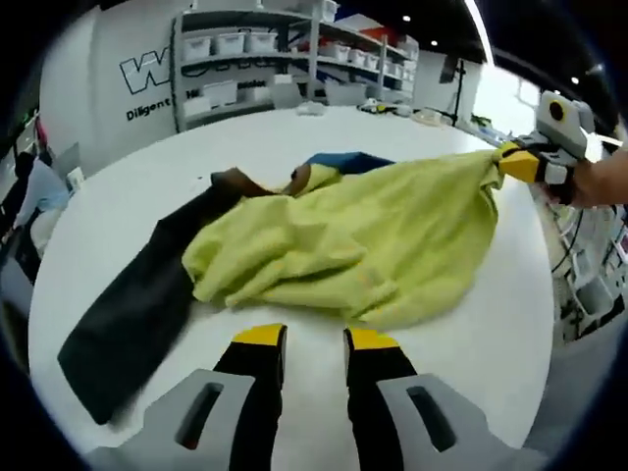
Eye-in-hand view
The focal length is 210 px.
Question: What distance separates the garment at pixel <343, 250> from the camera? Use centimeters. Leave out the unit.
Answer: 15

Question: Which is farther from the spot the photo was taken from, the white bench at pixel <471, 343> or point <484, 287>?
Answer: point <484, 287>

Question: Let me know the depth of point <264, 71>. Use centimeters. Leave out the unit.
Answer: 205

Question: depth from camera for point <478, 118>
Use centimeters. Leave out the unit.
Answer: 248

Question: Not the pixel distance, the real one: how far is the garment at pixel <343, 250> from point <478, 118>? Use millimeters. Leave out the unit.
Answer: 4267

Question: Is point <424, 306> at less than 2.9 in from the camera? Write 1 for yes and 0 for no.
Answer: 0

